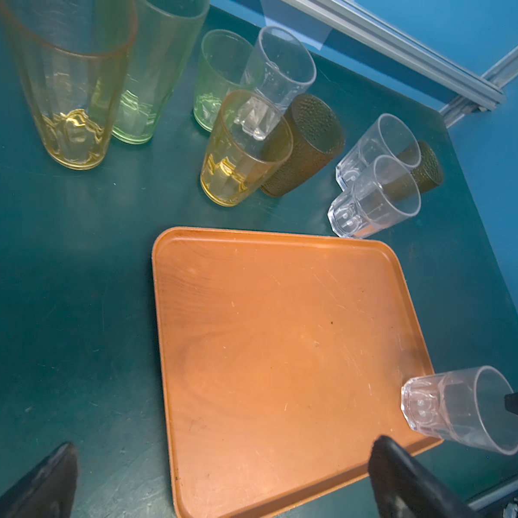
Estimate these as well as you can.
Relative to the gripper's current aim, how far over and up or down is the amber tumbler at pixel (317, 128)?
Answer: 107 millimeters to the right; 89 millimeters up
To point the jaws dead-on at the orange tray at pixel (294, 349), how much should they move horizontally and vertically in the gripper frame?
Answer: 84 millimeters to the right; 123 millimeters down
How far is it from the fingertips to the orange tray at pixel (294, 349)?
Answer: Approx. 252 millimeters
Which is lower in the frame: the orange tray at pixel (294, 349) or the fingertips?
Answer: The fingertips
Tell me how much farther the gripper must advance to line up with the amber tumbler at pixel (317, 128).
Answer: Approx. 292 millimeters
